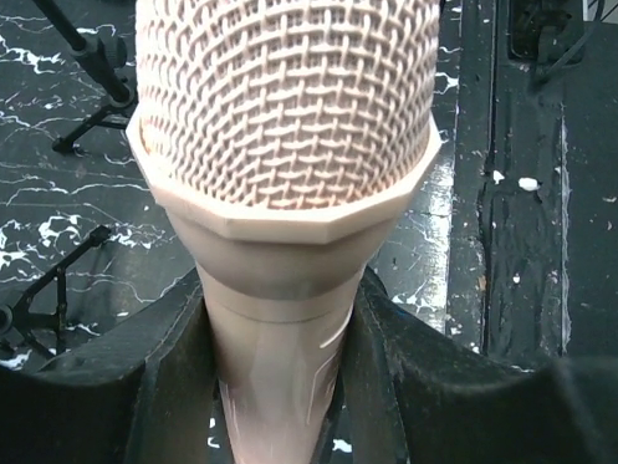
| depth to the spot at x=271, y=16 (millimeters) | 59 |
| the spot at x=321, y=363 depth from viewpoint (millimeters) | 113 |
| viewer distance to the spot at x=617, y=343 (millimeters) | 428 |
